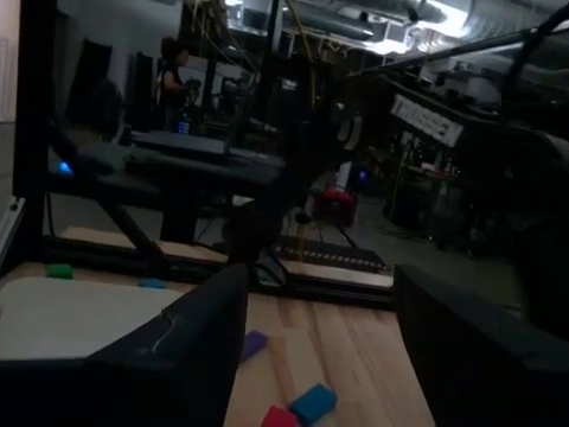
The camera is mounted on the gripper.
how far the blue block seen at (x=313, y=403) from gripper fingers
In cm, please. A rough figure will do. 39
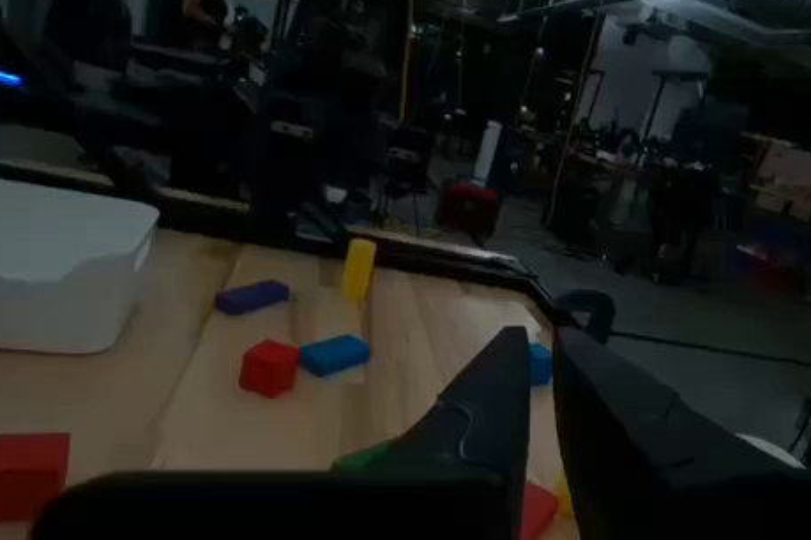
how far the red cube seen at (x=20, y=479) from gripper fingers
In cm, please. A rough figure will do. 29
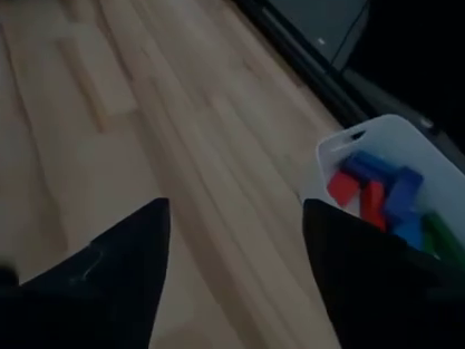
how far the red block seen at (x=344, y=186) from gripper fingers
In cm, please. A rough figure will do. 35
